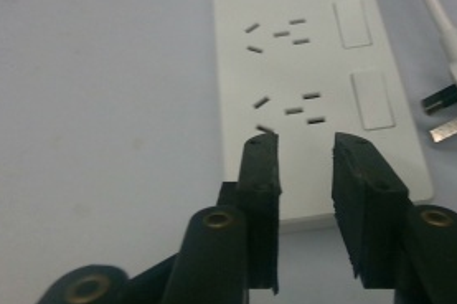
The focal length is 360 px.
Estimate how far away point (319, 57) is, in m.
0.17
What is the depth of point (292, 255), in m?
0.16
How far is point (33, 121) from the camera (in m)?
0.20
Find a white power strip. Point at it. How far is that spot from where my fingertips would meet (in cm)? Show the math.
Where the fingertips would meet: pixel (301, 162), depth ≈ 11.2 cm
White power strip: pixel (310, 85), depth ≈ 16.5 cm
Ahead = object depth − fingertip depth = 16.5 − 11.2 = 5.3 cm
Right of the fingertips ≈ 0.9 cm
Down from the fingertips ≈ -3.2 cm
Total distance = √(ahead² + right² + down²) = √(5.3² + 0.9² + (-3.2)²) = 6.3 cm
